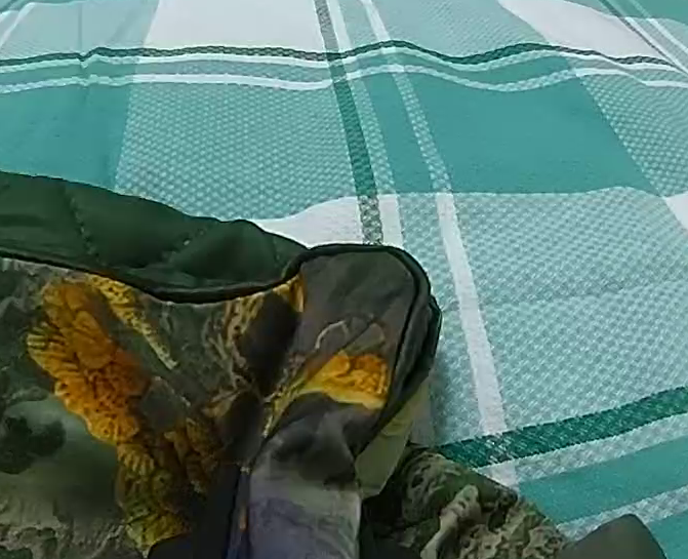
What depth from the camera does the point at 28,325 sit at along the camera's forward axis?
11.4cm

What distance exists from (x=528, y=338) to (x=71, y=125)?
6.52 inches

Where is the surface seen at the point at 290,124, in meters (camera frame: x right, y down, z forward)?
(-0.017, -0.052, 0.206)

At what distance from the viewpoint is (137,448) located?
11.0 cm

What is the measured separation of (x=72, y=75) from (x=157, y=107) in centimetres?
5.1

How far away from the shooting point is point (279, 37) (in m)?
0.25

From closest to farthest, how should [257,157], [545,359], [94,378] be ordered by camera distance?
[94,378] < [545,359] < [257,157]

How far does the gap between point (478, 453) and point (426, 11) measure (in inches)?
8.96

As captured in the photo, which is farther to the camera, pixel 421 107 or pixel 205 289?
pixel 421 107

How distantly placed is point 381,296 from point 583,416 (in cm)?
5.5

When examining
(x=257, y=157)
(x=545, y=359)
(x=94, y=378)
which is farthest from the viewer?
(x=257, y=157)

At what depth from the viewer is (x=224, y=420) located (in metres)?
0.12

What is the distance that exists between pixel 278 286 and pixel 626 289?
0.10 m

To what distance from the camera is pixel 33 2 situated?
11.33 inches

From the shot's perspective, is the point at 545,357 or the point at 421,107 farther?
the point at 421,107

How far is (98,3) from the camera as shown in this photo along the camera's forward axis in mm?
281

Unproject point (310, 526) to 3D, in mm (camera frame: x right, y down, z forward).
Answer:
(-5, 38, 91)

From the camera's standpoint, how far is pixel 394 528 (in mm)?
109

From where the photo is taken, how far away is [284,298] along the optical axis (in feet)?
0.43

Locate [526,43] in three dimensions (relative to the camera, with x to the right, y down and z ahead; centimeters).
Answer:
(8.5, -10.7, 26.5)

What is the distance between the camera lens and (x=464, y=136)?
20.7cm

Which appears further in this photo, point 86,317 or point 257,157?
point 257,157
